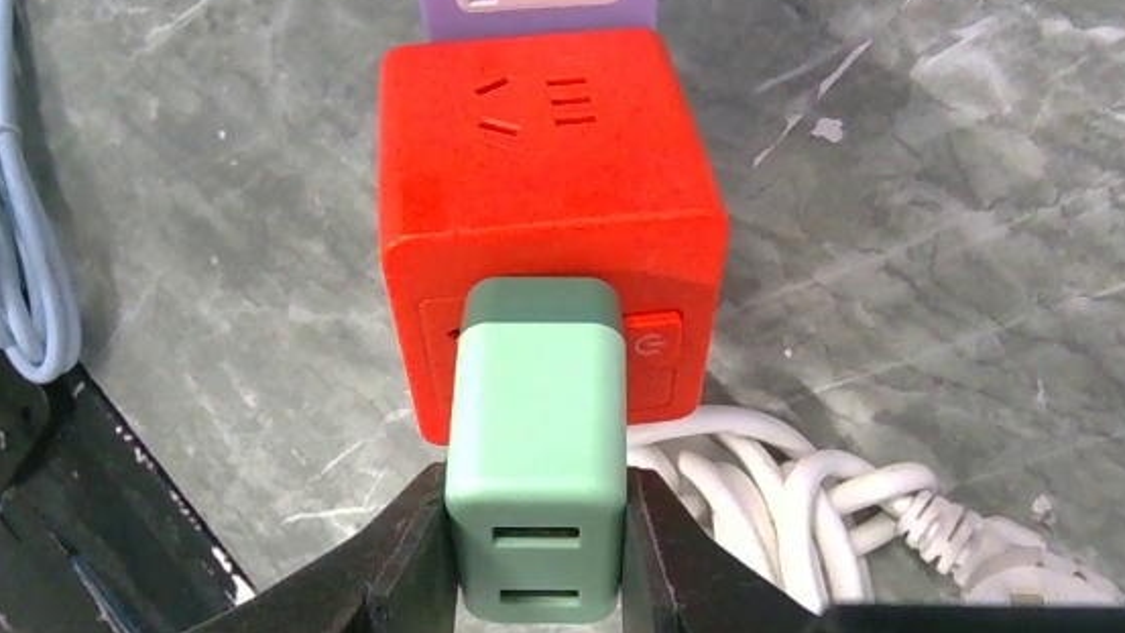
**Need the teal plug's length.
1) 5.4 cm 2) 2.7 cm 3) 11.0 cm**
1

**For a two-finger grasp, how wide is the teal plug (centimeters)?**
2.5 cm

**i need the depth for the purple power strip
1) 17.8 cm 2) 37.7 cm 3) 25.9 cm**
1

